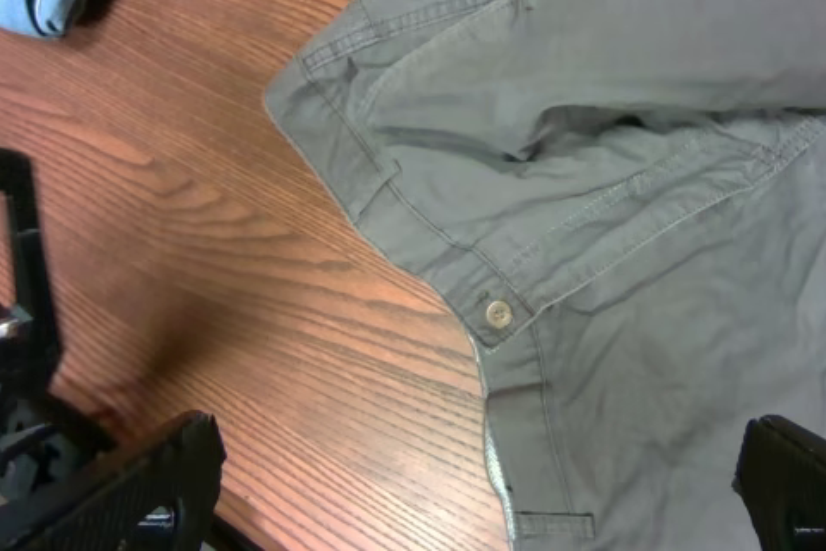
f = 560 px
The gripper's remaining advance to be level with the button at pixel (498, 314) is eight inches.
